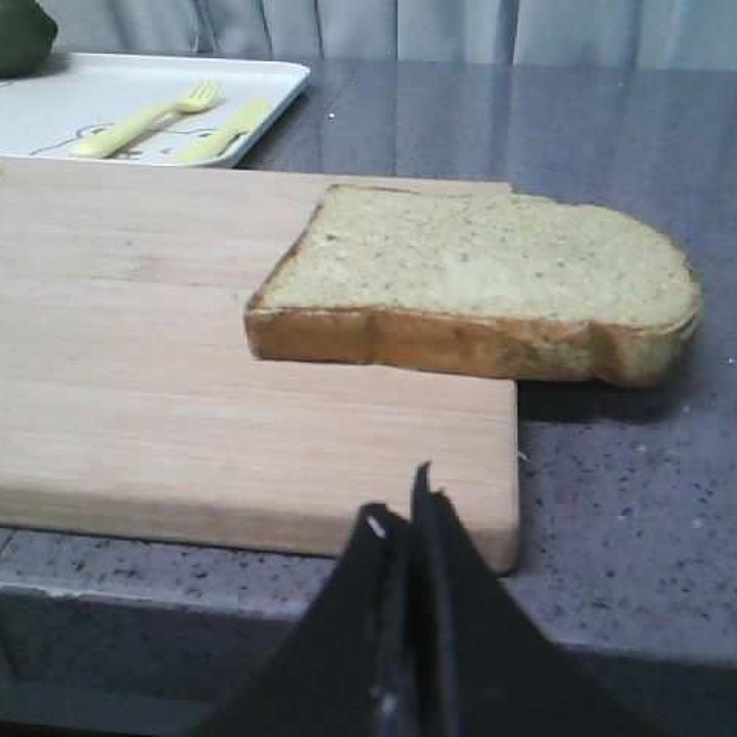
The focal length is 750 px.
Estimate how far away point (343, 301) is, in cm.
24.0
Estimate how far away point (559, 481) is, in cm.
21.8
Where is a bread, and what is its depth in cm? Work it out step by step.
Pixel: (475, 294)
Edge pixels: (276, 266), (700, 302)
Apparent span = √((700 − 276)² + (302 − 266)²) = 426 px
Physical span ≈ 14.0 cm
Depth = focal length × physical span / apparent span = 750 × 14.0 / 426 = 24.6 cm
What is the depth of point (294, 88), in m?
0.56
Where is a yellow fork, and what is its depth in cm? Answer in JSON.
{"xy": [145, 125], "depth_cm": 47.8}
